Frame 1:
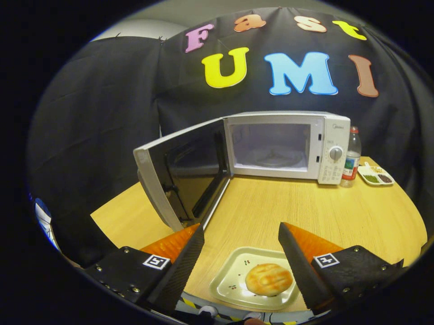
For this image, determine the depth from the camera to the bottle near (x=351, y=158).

About 30 cm from the camera.

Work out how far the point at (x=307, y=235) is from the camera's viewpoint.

It's roughly 9 cm from the lens.

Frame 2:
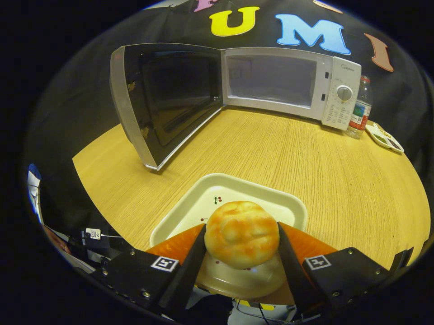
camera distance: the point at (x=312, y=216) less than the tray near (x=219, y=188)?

yes

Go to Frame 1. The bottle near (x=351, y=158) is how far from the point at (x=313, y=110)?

It's about 39 cm.

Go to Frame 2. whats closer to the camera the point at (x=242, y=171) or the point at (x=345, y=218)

Should be the point at (x=345, y=218).

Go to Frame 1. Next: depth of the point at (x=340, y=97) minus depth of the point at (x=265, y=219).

Close to 13 cm.

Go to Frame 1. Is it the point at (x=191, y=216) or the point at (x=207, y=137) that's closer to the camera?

The point at (x=191, y=216) is in front.

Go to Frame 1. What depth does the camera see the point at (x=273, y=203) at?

It's roughly 36 cm from the lens.

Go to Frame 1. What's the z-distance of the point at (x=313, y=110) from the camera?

Looks like 56 cm.

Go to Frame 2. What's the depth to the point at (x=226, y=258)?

It's about 9 cm away.

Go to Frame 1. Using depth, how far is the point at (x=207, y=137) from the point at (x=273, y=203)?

27 cm

